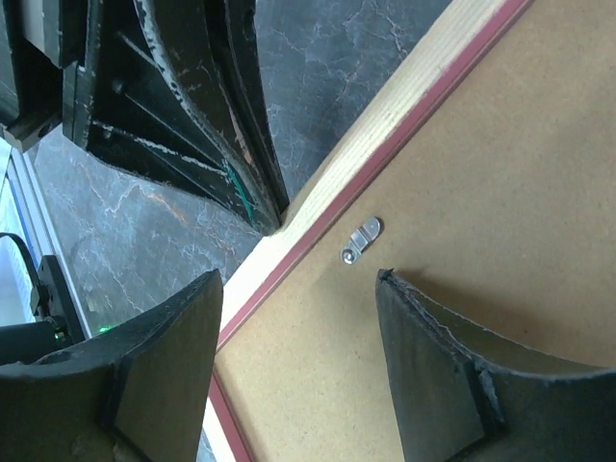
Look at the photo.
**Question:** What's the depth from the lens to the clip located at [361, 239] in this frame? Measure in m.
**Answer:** Roughly 0.160 meters from the viewpoint.

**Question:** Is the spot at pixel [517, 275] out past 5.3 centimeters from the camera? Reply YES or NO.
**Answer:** YES

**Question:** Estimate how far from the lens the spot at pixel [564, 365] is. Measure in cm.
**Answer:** Approximately 6.9 centimeters.

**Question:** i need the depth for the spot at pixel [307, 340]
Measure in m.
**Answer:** 0.179 meters or so.

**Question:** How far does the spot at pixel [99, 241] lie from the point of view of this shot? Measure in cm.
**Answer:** Estimated at 34.9 centimeters.

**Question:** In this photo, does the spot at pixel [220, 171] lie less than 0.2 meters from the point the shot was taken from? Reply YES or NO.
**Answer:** YES

